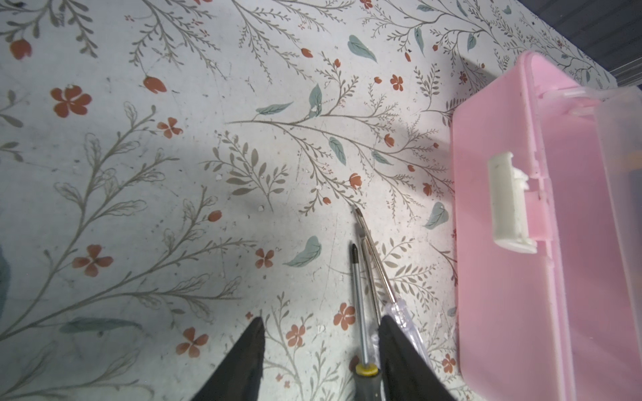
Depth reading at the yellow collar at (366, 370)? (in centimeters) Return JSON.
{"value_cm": 14.2}
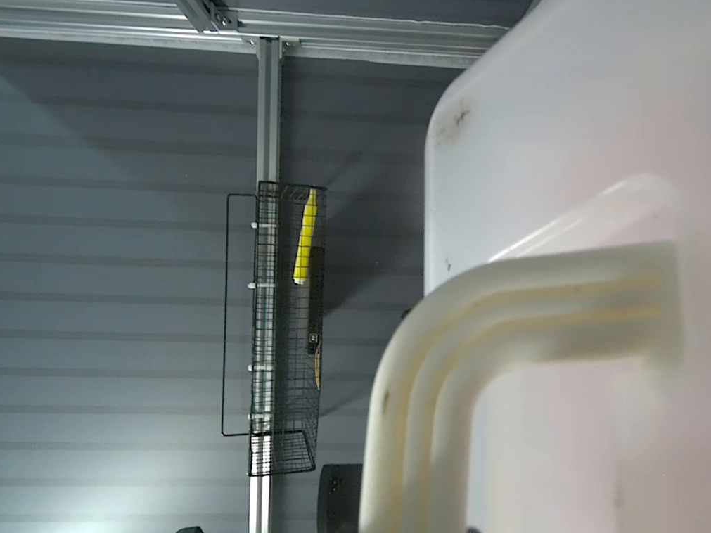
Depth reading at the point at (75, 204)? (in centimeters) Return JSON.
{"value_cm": 80.2}
